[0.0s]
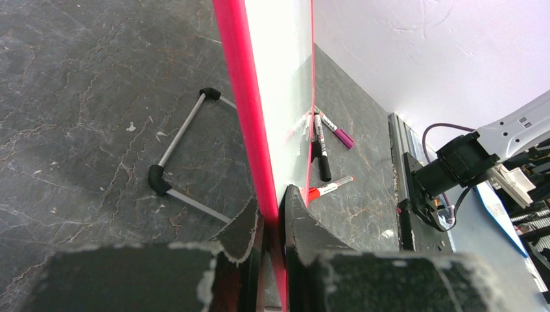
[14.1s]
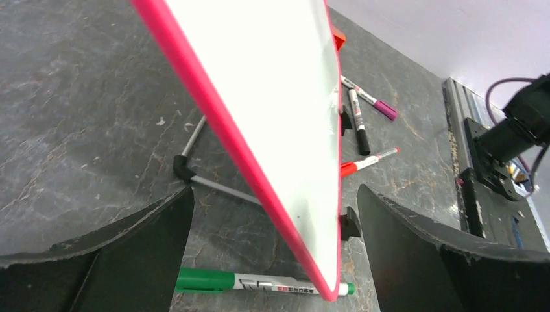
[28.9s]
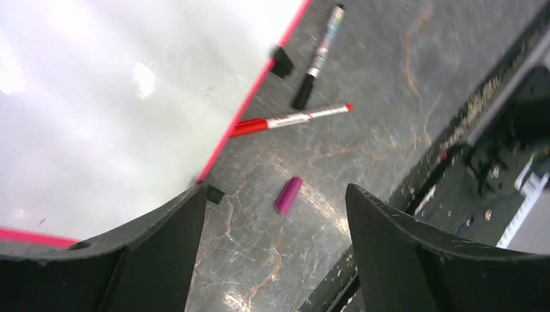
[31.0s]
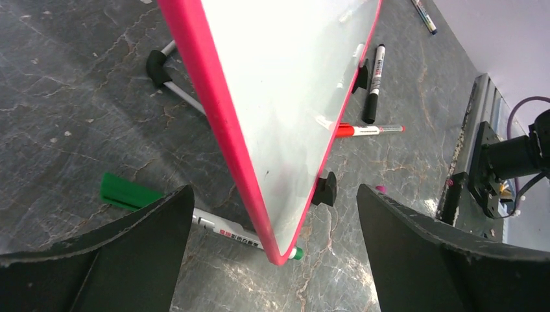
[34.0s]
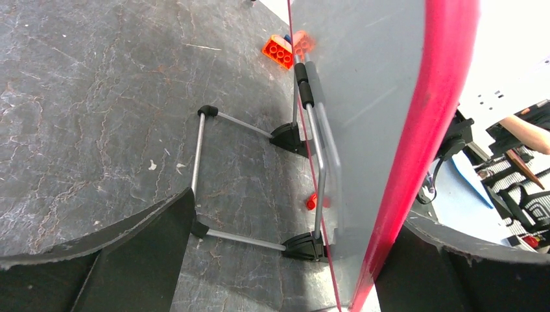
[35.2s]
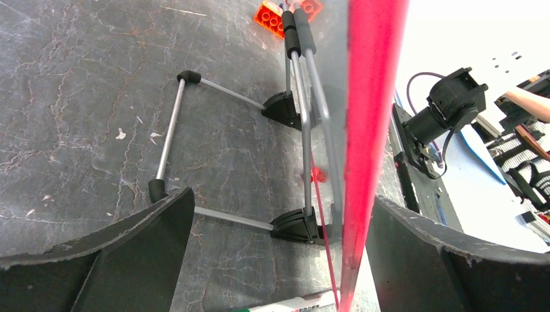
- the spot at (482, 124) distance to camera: 1414 mm.
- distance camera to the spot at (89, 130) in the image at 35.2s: 196 mm.
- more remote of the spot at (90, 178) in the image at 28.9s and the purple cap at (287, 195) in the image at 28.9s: The purple cap at (287, 195) in the image at 28.9s.
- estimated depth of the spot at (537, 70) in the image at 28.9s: 391 mm.
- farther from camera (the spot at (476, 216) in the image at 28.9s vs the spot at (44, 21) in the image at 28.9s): The spot at (476, 216) in the image at 28.9s.
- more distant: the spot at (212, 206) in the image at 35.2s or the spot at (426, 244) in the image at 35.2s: The spot at (212, 206) in the image at 35.2s.
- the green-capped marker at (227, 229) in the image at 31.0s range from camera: 181 mm.
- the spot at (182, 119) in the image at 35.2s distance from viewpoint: 253 mm.
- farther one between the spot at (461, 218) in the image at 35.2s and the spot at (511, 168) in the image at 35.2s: The spot at (511, 168) in the image at 35.2s.
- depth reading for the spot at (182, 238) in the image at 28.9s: 113 mm.
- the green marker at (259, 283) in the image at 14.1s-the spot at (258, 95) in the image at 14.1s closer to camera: The spot at (258, 95) in the image at 14.1s.
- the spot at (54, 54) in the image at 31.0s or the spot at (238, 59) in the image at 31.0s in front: The spot at (238, 59) in the image at 31.0s.
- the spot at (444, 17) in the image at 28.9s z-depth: 374 mm.
